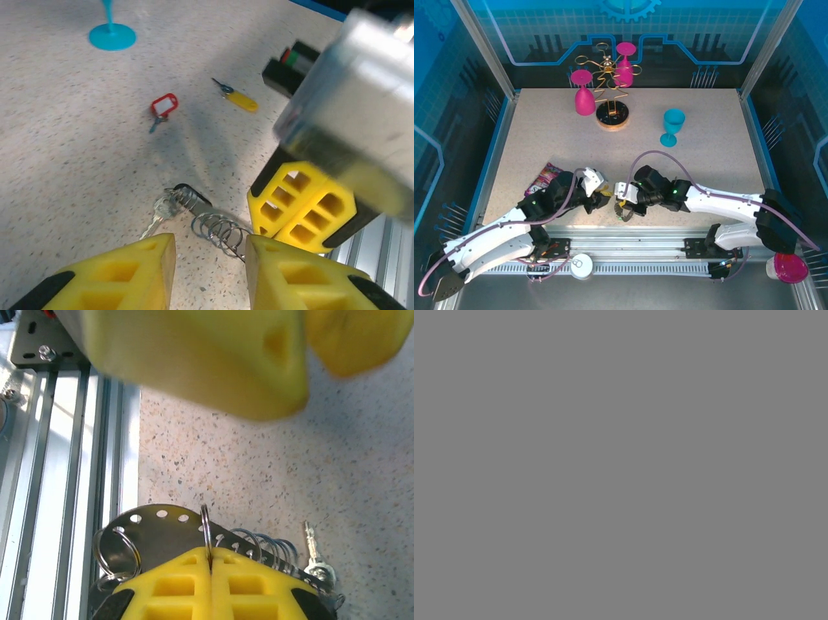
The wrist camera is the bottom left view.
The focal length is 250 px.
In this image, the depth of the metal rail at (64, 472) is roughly two hundred nine millimetres.
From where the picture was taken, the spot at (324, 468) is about two hundred seventeen millimetres away.
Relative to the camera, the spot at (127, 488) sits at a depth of two hundred seven millimetres.
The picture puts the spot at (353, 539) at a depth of one hundred ninety-seven millimetres.
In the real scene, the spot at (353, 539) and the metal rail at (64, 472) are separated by two hundred forty millimetres, point to point.
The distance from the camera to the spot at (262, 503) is two hundred five millimetres.
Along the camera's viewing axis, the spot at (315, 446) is two hundred twenty-four millimetres out.
